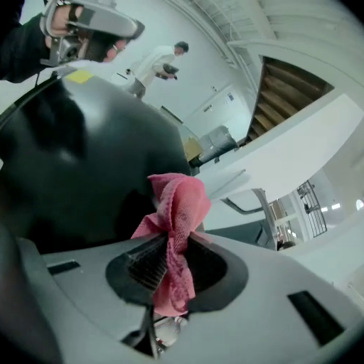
Q: Depth reading at pixel (255,172) (m)?
A: Approx. 1.16 metres.
Q: Which is nearer in depth, pixel (134,101) or pixel (169,115)?
A: Pixel (134,101).
Q: Now determine: pixel (160,135) or pixel (250,114), which is farther from the camera?
A: Pixel (250,114).
Q: Camera distance of pixel (242,108) (m)?
A: Approx. 3.06 metres.
Q: Tell me how far into the scene pixel (183,128) sits, measured from the camera. Use m.
A: Approx. 3.57 metres.
